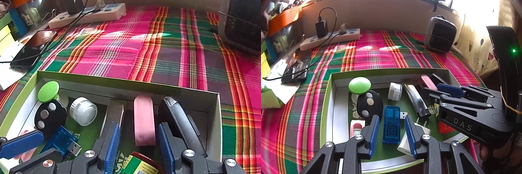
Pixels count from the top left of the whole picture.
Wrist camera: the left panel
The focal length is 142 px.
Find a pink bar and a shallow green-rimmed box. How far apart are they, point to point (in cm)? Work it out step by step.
Pink bar: pixel (144, 123), depth: about 12.3 cm
Shallow green-rimmed box: pixel (213, 118), depth: about 12.0 cm
Gap in the image plane: about 6.7 cm
Depth gap = 12.3 - 12.0 = 0.3 cm
Straight-line distance = sqrt(gap in the image plane^2 + depth gap^2) = sqrt(6.7^2 + 0.3^2) = 6.7 cm
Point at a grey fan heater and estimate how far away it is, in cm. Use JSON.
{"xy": [248, 17], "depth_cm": 16.3}
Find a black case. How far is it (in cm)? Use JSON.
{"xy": [181, 120], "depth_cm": 11.6}
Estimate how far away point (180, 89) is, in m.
0.129
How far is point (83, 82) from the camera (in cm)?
16.2
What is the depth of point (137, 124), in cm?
12.3
